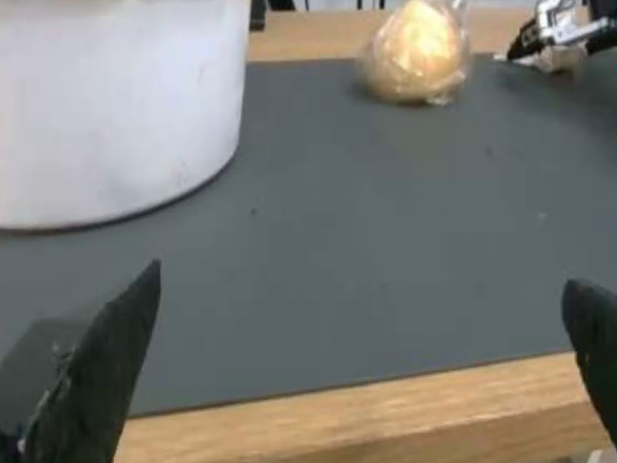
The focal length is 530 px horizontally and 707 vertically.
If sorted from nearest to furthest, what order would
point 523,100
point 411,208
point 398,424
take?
point 398,424, point 411,208, point 523,100

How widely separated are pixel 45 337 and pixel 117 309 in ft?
0.049

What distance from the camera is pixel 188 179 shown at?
293 millimetres

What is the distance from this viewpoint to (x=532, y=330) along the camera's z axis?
212mm

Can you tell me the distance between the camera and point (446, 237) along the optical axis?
10.59 inches

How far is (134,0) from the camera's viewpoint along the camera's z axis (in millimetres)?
234

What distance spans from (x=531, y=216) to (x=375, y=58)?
184 millimetres

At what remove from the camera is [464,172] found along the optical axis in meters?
0.330

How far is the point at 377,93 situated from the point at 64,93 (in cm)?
25.9

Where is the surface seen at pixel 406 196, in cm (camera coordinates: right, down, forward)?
(5.6, -1.5, 30.3)

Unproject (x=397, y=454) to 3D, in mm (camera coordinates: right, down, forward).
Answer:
(31, 58, 175)

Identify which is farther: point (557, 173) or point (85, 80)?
point (557, 173)

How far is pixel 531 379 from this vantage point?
0.192 metres

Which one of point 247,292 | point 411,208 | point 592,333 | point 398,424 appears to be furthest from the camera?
point 411,208

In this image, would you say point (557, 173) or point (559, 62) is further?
point (559, 62)

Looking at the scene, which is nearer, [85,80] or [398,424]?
[398,424]

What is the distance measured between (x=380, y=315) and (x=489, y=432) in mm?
59

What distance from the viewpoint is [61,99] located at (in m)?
0.238

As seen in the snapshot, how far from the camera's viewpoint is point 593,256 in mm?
256

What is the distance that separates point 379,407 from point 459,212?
135mm

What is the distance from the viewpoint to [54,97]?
23.7 centimetres

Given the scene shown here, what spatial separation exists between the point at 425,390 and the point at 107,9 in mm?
176

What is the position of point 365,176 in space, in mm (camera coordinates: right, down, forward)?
(35, -25, 323)
